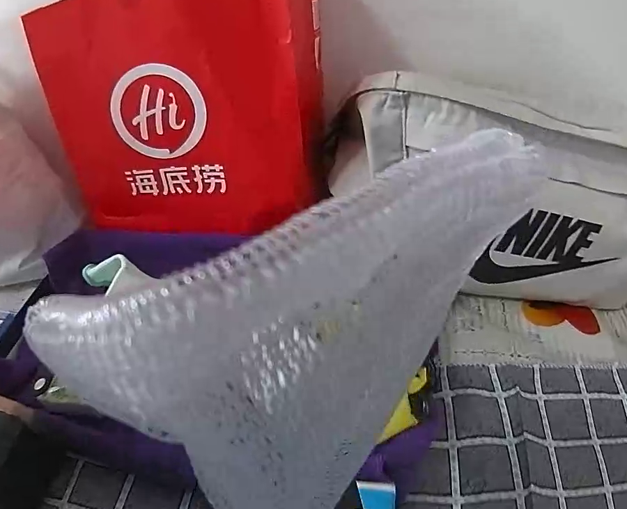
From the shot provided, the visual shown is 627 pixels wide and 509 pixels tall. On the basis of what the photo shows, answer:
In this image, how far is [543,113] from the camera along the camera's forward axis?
30.0cm

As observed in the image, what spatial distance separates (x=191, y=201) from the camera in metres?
0.37

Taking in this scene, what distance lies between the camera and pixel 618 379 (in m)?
0.29

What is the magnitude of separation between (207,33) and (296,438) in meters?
0.30

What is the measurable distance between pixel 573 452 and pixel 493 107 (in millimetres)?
260

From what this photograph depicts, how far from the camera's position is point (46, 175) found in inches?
14.95

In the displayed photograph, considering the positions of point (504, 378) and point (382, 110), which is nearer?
point (504, 378)

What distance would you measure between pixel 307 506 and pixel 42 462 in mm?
252

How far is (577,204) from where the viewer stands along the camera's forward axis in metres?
0.30

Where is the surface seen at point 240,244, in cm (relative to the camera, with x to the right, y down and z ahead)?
(-6.5, -1.0, 38.0)

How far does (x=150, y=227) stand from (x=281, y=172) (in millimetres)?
145

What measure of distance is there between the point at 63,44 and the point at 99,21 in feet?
0.14

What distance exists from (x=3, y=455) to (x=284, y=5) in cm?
34.7

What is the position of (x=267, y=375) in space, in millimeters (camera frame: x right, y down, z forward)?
(-6, 17, 59)

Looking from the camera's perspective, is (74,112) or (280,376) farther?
(74,112)

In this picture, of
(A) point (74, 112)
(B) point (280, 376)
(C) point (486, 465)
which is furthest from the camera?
(A) point (74, 112)

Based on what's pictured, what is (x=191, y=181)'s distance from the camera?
0.36m

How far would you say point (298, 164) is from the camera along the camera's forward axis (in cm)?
34.4

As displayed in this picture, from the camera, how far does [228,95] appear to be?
12.17 inches

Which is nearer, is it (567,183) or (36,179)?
(567,183)

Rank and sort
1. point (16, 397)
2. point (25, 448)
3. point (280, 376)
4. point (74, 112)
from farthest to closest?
point (74, 112)
point (16, 397)
point (25, 448)
point (280, 376)

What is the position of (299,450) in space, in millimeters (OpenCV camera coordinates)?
(-2, 31, 63)

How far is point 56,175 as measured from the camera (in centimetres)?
39.9
